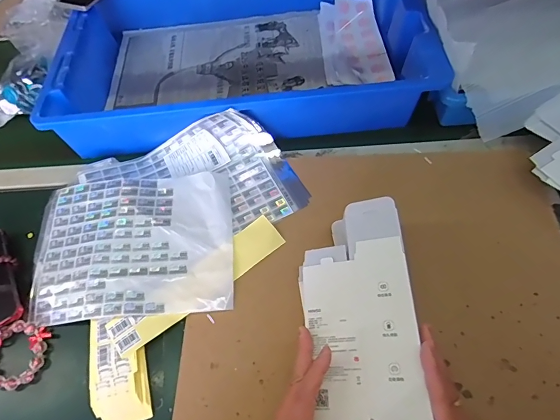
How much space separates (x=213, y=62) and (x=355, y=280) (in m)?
0.56

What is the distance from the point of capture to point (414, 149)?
1.991 feet

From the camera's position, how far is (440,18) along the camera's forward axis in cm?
54.5

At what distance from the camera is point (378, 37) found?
0.74 meters

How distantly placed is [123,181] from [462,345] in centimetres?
53.3

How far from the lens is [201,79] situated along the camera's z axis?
74.4 centimetres

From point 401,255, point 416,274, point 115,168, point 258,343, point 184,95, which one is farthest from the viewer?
point 184,95

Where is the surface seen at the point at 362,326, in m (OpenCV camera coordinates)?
(0.089, 0.127, 0.398)

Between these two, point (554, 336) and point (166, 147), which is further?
point (166, 147)

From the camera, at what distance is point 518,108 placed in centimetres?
55.6

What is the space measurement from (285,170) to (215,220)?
0.463 feet

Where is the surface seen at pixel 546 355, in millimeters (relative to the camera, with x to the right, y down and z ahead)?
(312, 170, 434)

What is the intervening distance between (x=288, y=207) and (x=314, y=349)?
8.81 inches

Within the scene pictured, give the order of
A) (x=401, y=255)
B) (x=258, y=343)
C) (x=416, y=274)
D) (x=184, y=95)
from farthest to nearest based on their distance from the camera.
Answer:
(x=184, y=95) → (x=416, y=274) → (x=258, y=343) → (x=401, y=255)

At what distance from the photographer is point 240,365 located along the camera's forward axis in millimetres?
451

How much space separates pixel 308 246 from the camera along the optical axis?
0.52 m

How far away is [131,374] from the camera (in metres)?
0.44

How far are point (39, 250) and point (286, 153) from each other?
1.354 ft

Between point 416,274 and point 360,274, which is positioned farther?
point 416,274

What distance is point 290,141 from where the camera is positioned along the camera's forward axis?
0.64 meters

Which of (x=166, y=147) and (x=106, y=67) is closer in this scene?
(x=166, y=147)

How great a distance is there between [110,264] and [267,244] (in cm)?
22.2

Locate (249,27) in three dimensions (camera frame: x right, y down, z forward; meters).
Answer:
(-0.068, -0.403, 0.819)
